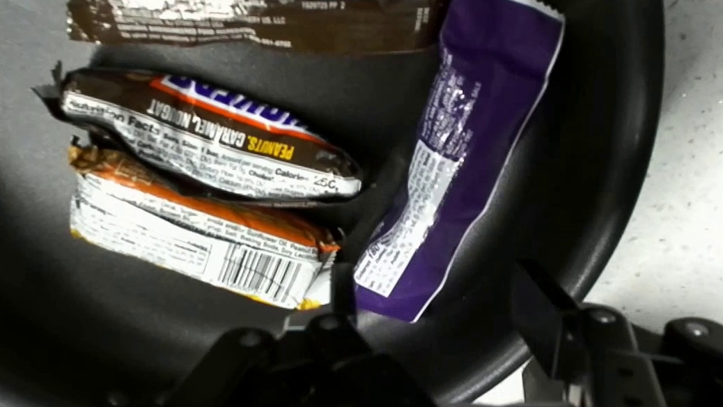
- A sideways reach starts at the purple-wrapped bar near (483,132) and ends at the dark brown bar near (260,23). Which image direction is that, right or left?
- left
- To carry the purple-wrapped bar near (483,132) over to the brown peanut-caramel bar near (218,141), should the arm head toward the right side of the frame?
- no
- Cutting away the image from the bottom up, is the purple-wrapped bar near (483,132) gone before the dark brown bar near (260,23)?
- yes
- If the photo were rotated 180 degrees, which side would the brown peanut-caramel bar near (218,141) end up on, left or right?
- right
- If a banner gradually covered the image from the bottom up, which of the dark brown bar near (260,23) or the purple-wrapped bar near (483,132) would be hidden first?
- the purple-wrapped bar
